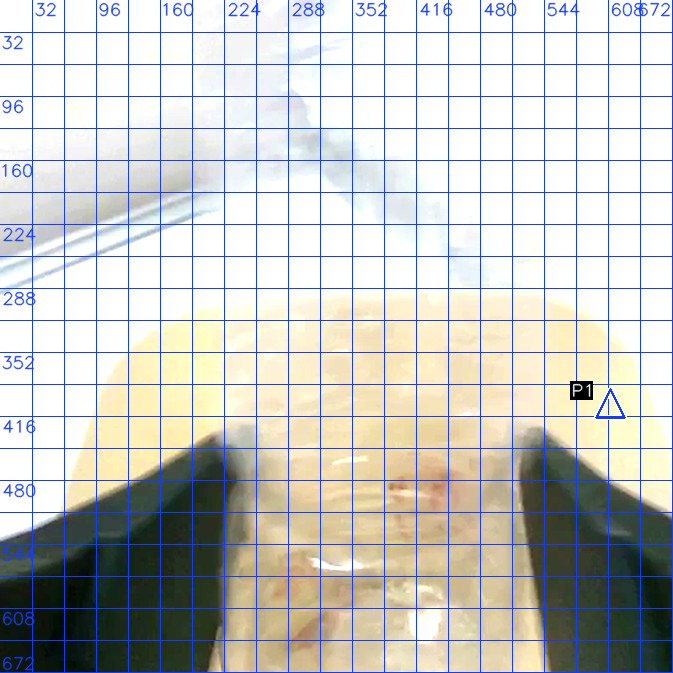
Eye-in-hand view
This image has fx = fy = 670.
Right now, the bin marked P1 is 13.8cm from the gripper tips.
